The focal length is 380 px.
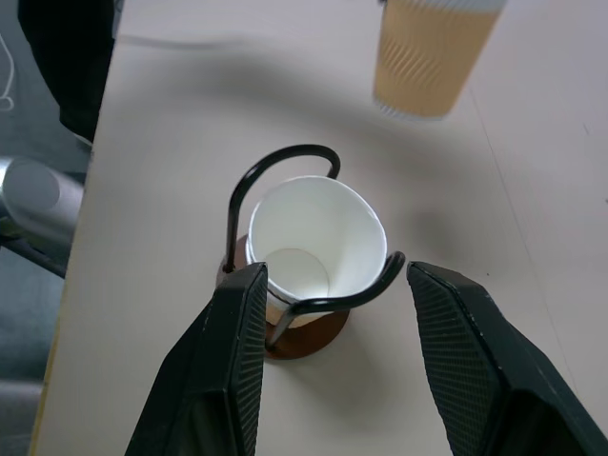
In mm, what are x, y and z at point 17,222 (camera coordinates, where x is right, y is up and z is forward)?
(-301, 6, 387)

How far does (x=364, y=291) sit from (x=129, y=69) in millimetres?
321

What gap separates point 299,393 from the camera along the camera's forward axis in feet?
0.859

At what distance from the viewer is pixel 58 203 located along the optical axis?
0.406 m

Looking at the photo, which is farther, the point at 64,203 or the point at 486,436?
the point at 64,203

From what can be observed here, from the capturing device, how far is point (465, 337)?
0.230ft

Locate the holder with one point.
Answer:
[275, 158]

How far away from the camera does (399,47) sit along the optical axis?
228 mm

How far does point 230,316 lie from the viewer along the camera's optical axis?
0.072 metres

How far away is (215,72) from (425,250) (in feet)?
0.865

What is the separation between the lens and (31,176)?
0.397 meters

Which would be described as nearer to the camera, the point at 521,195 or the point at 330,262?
the point at 330,262

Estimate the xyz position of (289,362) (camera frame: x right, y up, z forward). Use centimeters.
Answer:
(-1.1, -9.7, 27.0)

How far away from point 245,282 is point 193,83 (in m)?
0.330

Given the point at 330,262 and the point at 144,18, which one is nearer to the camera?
the point at 330,262

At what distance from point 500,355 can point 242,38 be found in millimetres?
413

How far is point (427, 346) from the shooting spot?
90mm

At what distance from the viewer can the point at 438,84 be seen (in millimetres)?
237
